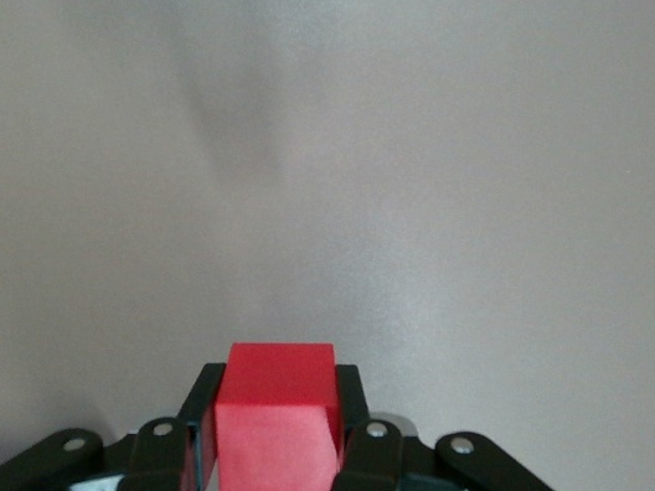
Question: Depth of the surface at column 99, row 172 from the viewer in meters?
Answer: 0.268 m

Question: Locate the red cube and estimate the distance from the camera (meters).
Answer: column 276, row 438, 0.135 m

